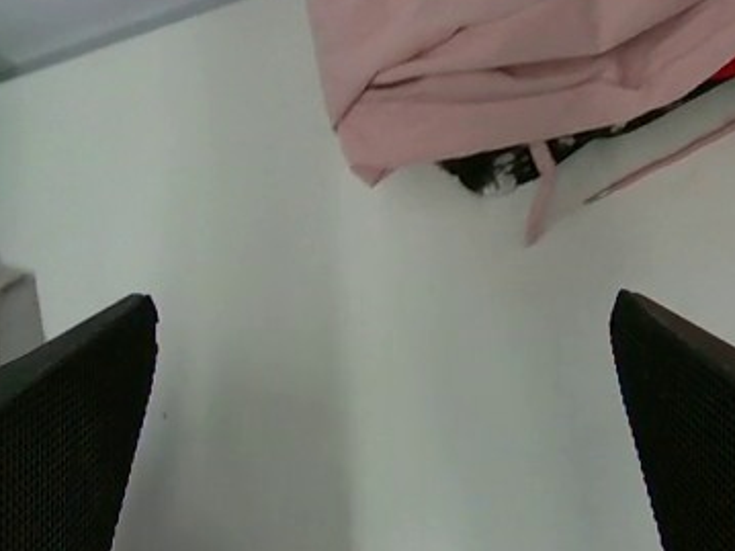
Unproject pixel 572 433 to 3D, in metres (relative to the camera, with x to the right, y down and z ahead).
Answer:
(0.118, 0.090, 0.467)

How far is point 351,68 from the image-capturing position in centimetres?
42.4

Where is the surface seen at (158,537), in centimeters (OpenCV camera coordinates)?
(-13.6, 16.9, 54.1)

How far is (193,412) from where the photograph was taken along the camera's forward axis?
0.565 m

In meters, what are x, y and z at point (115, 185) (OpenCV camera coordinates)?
(-0.209, -0.076, 0.668)

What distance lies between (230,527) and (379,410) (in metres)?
0.121

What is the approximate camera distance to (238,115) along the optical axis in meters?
0.645

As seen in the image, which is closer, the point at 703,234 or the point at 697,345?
the point at 697,345

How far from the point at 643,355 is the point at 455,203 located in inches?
16.40

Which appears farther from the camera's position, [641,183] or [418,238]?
[418,238]

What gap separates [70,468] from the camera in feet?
0.373

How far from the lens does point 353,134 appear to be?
0.436 meters

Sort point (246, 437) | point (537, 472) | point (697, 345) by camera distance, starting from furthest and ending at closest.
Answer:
point (246, 437), point (537, 472), point (697, 345)

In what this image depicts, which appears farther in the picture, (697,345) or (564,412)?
(564,412)

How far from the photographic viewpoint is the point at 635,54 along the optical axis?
0.403 meters

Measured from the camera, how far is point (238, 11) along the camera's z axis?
0.688 metres

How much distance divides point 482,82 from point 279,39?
12.06 inches

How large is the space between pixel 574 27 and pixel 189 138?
0.367 meters

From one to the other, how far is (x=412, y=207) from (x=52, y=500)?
1.508 feet

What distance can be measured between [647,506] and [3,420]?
410mm

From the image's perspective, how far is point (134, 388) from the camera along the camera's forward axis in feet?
0.461

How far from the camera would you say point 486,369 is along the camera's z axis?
49.8 centimetres

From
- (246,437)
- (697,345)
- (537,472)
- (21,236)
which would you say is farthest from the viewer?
(21,236)
